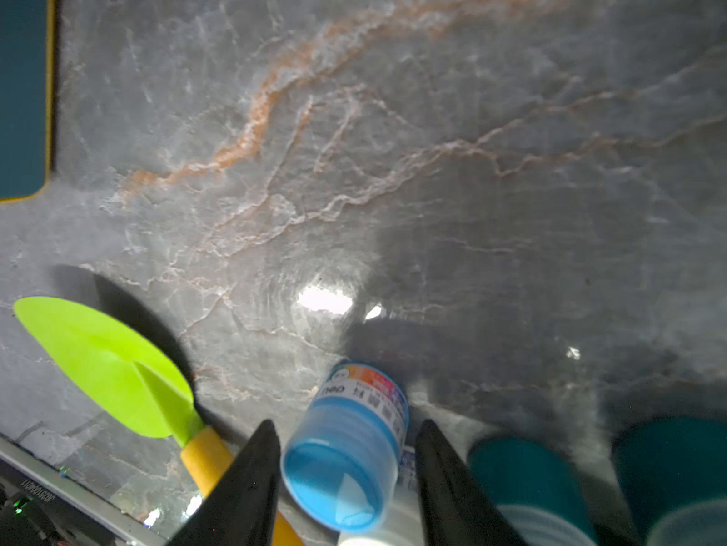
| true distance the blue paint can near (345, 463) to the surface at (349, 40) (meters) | 0.105 |
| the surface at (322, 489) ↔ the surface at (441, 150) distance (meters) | 0.094 |
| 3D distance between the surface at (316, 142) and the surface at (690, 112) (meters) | 0.085 |
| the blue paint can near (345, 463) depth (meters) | 0.084 |
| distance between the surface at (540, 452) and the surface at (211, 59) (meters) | 0.152 |
